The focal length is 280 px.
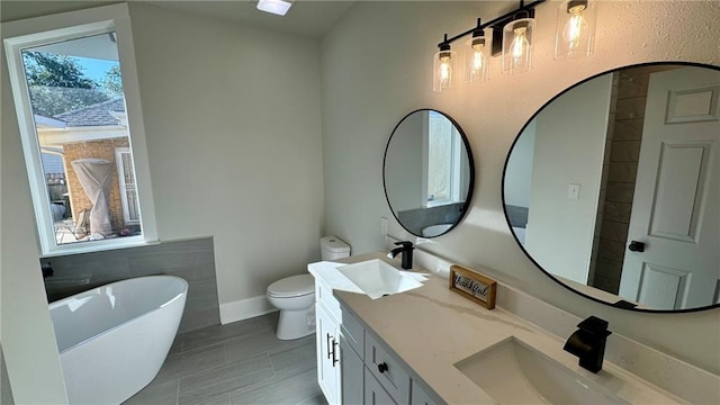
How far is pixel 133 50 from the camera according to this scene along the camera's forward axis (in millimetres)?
2186

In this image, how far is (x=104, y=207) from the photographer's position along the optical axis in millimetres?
2369

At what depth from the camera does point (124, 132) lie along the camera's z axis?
92.4 inches

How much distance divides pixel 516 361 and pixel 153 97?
292 centimetres

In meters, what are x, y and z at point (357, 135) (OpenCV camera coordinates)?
(-0.02, -0.54, 2.29)

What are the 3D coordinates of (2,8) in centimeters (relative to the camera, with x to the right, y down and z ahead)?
(-242, -132, 193)

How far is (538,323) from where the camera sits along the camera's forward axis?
3.52 feet

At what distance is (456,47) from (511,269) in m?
1.03

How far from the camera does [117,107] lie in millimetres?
2320

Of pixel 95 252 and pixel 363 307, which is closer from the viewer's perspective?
pixel 363 307

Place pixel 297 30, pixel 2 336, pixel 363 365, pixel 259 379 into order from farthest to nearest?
1. pixel 297 30
2. pixel 259 379
3. pixel 363 365
4. pixel 2 336

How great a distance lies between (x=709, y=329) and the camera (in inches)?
28.4

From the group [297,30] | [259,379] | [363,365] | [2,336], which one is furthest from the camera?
[297,30]

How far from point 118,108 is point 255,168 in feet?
3.74

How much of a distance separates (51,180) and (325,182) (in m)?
2.22

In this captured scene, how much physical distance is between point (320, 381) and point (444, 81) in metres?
1.90

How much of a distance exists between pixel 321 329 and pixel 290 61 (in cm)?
238

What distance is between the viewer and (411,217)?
5.78 ft

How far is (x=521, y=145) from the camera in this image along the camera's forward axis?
1.12 m

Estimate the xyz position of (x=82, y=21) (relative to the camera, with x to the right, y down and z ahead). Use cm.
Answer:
(-203, -132, 208)

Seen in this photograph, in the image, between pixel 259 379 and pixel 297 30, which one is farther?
pixel 297 30

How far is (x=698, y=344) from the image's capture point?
739 millimetres
